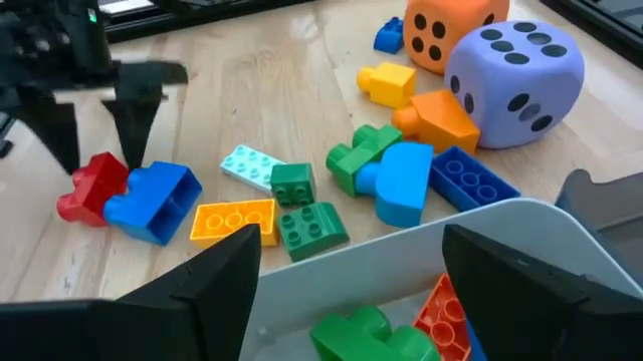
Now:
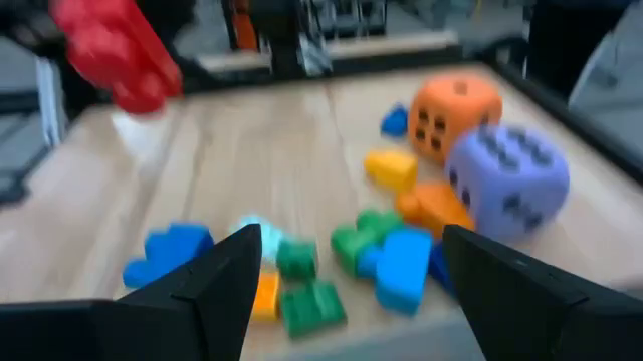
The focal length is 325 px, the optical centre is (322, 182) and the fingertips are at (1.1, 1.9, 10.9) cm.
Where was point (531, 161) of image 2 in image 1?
[542, 53]
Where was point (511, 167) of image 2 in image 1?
[519, 64]
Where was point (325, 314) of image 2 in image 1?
[325, 234]
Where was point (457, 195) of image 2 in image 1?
[459, 102]
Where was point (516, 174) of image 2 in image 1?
[525, 71]
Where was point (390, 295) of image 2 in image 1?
[391, 212]
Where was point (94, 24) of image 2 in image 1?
out of view
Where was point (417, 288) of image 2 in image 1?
[418, 200]
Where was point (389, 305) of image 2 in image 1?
[390, 221]
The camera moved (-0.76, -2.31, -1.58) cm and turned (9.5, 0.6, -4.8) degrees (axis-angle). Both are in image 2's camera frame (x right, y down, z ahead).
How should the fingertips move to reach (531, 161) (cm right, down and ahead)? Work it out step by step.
Match in image 1: (542, 53)
Lens distortion: small
With the camera's turn undone = (542, 53) rotated by (-9.5, -0.6, 4.8) degrees = (535, 130)
Disparity in y = 130 - 161 = -31 px
Pixels from centre = 130 - 182 = -52 px
Depth = (focal length * move down - pixels from centre * move ahead) / disparity = (325 * (-2.31) - (-52) * (-1.58)) / (-31) = (-750.75 - 82.16) / (-31) = -832.91 / (-31) = 26.9 cm
Right of the camera ~ 17.5 cm
Down from the camera ~ -1.7 cm
From the fingertips = (right, down, depth) - fingertips = (17.5, -1.7, 26.9) - (1.1, 1.9, 10.9) = (16.4, -3.6, 16.0) cm
Would closing now pinch that exact spot? no
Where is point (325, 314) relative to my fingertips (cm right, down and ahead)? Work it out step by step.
Match in image 1: (325, 234)
Lens distortion: small
With the camera's turn undone = (325, 234) rotated by (-9.5, -0.6, 4.8) degrees = (315, 291)
Disparity in y = 291 - 314 = -23 px
Pixels from centre = 291 - 182 = 109 px
Depth = (focal length * move down - pixels from centre * move ahead) / disparity = (325 * (-2.31) - 109 * (-1.58)) / (-23) = (-750.75 - (-172.22)) / (-23) = -578.53 / (-23) = 25.2 cm
Right of the camera = (x - centre x) * depth / focal length = (325 - 322) * 25.2 / 325 = 0.2 cm
Down from the camera = (y - centre y) * depth / focal length = (314 - 182) * 25.2 / 325 = 10.2 cm
From the fingertips = (right, down, depth) - fingertips = (0.2, 10.2, 25.2) - (1.1, 1.9, 10.9) = (-0.9, 8.3, 14.3) cm
Would closing now pinch that exact spot? no
